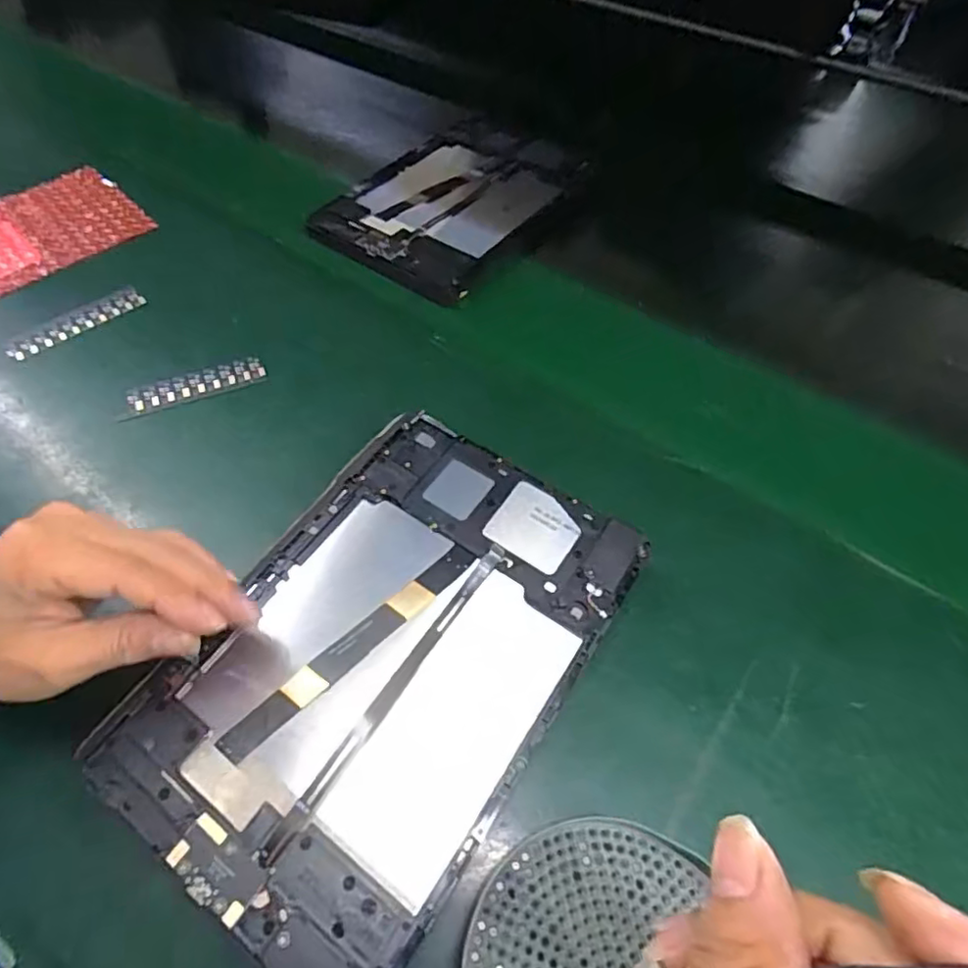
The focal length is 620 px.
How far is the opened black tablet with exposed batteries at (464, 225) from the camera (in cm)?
54.0
